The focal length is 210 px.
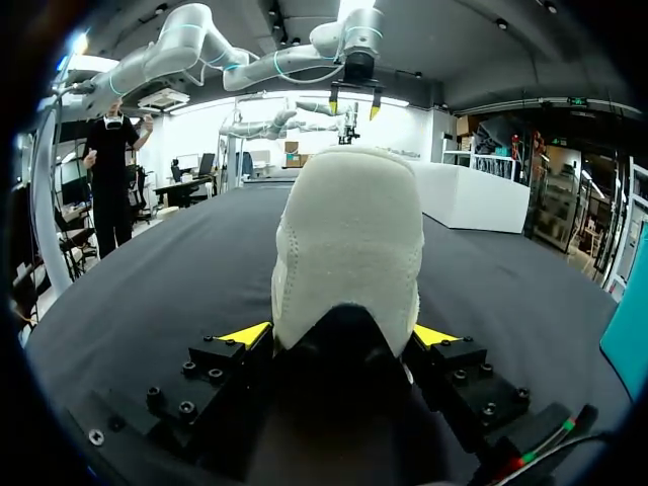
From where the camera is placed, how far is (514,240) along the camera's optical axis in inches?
15.48

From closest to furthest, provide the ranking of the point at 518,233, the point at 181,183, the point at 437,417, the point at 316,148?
the point at 437,417 → the point at 518,233 → the point at 181,183 → the point at 316,148

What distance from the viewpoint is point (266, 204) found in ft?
1.74

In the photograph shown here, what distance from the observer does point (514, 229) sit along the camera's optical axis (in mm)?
449

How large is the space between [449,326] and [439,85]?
5.75 metres

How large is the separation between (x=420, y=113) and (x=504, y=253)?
5180 millimetres

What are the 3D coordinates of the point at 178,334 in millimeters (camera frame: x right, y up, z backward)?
(-121, -65, -117)

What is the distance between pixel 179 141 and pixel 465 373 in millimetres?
6142

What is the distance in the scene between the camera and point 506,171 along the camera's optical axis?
7.791ft

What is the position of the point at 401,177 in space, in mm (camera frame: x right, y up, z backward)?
(25, 29, -81)

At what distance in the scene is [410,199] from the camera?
0.270ft

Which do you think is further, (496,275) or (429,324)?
(496,275)

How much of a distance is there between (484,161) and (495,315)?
12.933 ft

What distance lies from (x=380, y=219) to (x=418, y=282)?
0.16 meters

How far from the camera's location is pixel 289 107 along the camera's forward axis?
1.20 m

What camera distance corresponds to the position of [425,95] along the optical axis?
371.9 centimetres

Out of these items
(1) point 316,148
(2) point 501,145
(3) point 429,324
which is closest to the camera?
(3) point 429,324

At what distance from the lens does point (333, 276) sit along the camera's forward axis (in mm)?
84

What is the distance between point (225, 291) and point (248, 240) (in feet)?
0.43

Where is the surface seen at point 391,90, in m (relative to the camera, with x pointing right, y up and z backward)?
(1.168, 3.548, -3.689)

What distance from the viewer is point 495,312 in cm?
16.3

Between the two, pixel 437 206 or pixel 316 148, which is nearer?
pixel 437 206

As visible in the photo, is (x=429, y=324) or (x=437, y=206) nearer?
(x=429, y=324)
